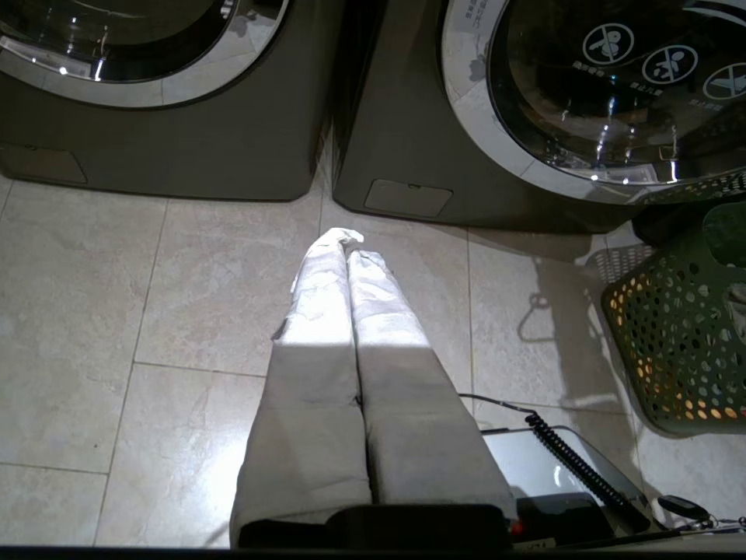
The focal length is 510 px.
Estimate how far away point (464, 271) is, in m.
1.131
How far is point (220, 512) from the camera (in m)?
0.908
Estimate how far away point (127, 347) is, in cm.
101.6
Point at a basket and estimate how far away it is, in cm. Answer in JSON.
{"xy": [694, 342], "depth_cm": 87.5}
